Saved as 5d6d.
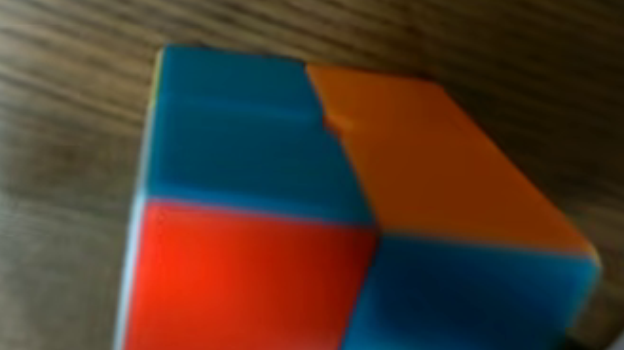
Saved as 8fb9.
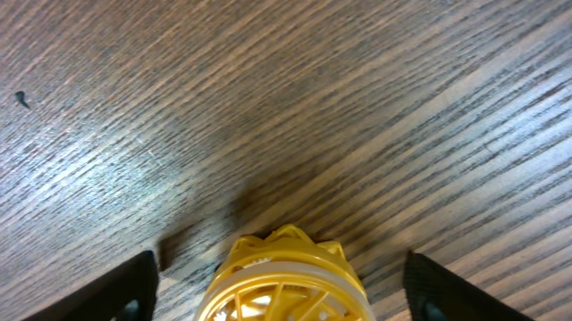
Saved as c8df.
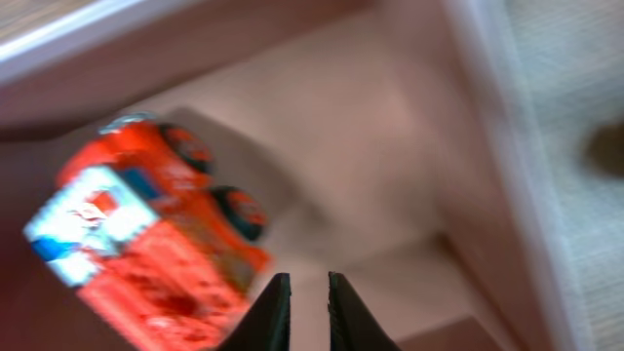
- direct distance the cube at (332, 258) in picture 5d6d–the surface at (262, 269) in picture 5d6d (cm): 0.7
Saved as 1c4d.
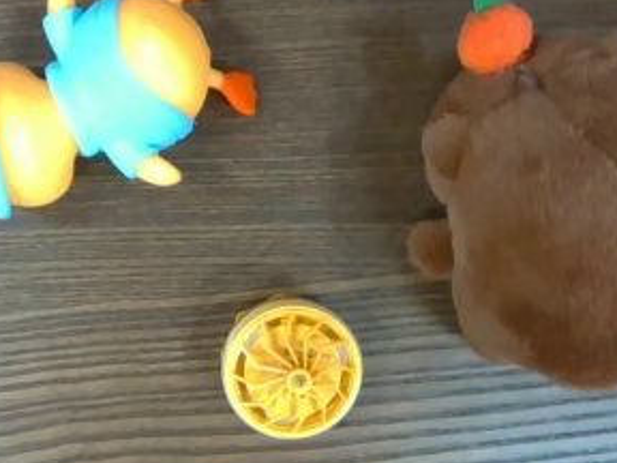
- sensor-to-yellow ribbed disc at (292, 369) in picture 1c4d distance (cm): 25.1
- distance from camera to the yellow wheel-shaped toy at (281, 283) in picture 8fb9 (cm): 7.2
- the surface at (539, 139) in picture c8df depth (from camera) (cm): 17.5
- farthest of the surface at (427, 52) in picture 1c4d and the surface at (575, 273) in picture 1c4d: surface at (427, 52) in picture 1c4d
